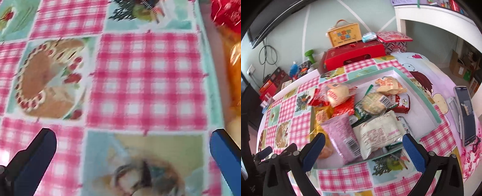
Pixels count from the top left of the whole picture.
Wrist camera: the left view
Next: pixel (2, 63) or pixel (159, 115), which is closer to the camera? pixel (159, 115)
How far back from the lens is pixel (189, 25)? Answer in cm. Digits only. 22.0
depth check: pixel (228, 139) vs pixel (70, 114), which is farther pixel (70, 114)
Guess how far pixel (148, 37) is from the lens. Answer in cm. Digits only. 22.3
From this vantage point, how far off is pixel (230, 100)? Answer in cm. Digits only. 16.9
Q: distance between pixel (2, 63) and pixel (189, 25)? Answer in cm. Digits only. 28.2
